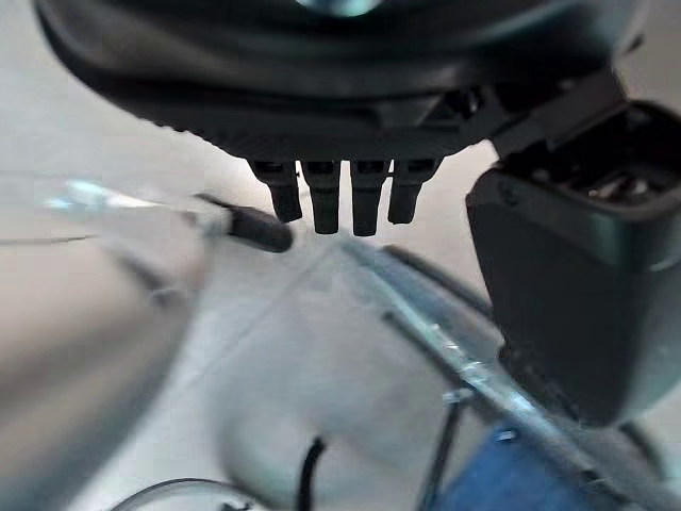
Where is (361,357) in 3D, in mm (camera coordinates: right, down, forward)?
(9, 187, 665)

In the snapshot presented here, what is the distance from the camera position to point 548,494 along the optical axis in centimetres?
24.0

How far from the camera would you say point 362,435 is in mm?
691

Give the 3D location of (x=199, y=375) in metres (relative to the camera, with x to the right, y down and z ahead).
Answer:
(-0.301, 0.207, 0.612)

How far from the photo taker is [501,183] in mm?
59

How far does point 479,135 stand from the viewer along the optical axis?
0.062 meters

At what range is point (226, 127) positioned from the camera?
62 mm

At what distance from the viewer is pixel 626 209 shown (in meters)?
0.045

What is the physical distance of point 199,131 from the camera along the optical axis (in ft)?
0.211

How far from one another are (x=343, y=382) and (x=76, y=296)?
58.7 cm

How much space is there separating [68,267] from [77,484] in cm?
9.0

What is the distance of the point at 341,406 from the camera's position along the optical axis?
0.671m

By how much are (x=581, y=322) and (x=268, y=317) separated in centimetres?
61.0

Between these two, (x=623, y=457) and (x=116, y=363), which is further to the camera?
(x=623, y=457)

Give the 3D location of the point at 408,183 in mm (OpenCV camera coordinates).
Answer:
(20, -32, 124)

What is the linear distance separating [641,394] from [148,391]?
195mm

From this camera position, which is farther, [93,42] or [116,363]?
[116,363]

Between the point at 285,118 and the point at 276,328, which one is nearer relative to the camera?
the point at 285,118

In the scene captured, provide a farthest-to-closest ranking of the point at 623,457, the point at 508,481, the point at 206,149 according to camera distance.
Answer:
the point at 206,149, the point at 508,481, the point at 623,457

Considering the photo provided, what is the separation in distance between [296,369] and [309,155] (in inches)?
24.61

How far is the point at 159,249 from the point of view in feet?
0.731

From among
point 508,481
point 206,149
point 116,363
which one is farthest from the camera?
point 206,149

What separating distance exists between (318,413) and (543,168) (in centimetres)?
69.8
